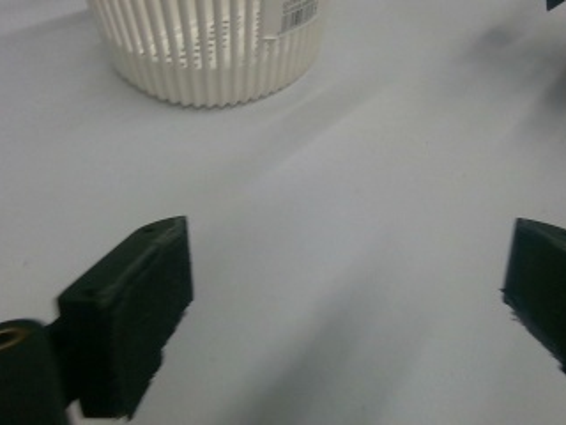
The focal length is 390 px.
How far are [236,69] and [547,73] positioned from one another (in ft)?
0.89

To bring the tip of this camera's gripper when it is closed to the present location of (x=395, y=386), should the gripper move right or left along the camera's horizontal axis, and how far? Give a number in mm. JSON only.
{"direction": "right", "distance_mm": 29}

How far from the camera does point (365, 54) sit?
298mm

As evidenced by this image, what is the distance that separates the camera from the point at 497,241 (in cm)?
20.7

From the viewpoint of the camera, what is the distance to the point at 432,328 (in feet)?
0.58

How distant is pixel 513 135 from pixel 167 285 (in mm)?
268

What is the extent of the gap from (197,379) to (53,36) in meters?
0.25

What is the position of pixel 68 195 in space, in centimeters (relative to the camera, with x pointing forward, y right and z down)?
(20.1, -10.7, -0.8)

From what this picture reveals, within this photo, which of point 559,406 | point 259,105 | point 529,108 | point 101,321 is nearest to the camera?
point 101,321

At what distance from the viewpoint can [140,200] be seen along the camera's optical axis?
0.20 meters

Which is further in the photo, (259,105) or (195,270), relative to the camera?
(259,105)

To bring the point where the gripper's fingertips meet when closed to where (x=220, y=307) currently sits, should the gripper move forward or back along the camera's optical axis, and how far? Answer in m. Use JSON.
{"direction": "forward", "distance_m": 0.062}

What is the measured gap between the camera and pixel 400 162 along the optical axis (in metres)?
0.23

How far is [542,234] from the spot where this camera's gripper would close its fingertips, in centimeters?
5.1

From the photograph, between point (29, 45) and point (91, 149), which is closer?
point (91, 149)

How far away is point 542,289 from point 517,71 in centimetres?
30.3

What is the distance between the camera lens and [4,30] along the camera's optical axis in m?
0.27

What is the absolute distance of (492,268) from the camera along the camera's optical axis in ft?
0.65

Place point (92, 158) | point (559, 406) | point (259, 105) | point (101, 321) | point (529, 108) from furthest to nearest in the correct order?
point (529, 108), point (259, 105), point (92, 158), point (559, 406), point (101, 321)

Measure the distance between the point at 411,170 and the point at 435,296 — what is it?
8.2 centimetres

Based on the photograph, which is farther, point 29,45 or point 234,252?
point 29,45

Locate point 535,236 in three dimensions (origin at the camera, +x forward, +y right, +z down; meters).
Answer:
(0.078, 0.054, 0.005)

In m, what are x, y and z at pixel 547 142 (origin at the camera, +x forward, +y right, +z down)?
(0.259, 0.190, -0.050)

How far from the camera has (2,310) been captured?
0.17 metres

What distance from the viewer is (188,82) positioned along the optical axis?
0.739ft

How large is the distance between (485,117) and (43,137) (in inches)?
11.17

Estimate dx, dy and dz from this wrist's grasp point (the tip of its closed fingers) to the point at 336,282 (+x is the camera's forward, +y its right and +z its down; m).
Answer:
(0.073, 0.007, 0.026)
